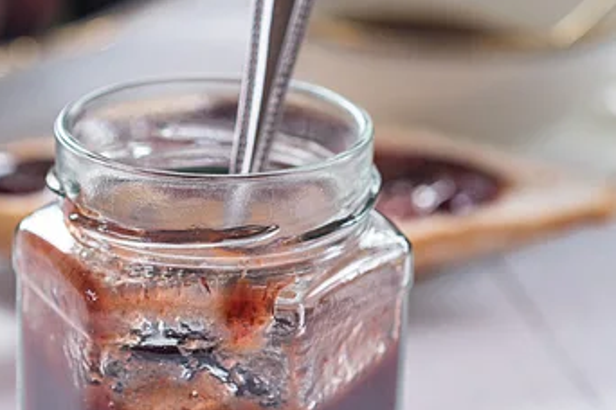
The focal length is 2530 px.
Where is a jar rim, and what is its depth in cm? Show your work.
Position in the image: (213, 81)
Edges: (54, 124), (371, 132)
Size in pixels = √((371 - 54)² + (132 - 124)²) = 317 px
Actual size ≈ 5.5 cm
Distance from the camera = focal length · actual size / size in pixels = 2530 · 5.5 / 317 = 43.9 cm
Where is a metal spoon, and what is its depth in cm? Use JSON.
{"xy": [278, 26], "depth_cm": 44.4}
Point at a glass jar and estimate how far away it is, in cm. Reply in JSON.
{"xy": [209, 349], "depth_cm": 41.9}
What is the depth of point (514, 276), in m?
0.58
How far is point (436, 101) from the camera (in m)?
0.62
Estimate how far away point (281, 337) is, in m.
0.42
